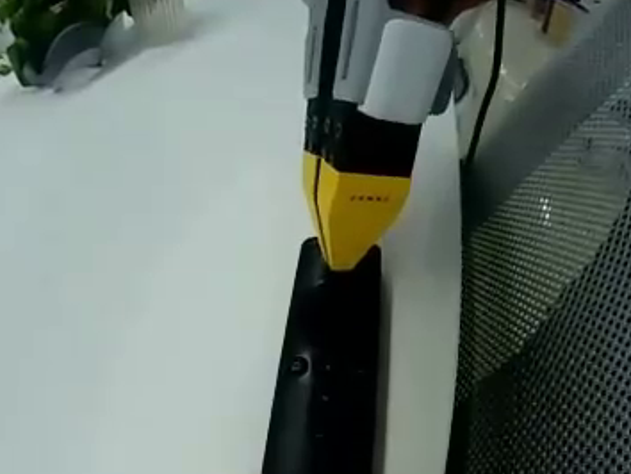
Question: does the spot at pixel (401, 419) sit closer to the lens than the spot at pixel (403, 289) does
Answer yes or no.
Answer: yes

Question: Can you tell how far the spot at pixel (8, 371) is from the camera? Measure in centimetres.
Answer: ~13.7 centimetres

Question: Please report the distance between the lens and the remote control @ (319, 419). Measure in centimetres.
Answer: ~12.1 centimetres

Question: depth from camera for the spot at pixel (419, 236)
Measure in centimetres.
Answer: ~19.2 centimetres

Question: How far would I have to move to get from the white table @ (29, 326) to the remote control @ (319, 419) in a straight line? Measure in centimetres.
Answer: ~16.1 centimetres

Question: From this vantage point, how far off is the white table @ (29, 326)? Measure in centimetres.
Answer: ~15.5 centimetres

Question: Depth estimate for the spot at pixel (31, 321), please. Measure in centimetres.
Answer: ~15.8 centimetres

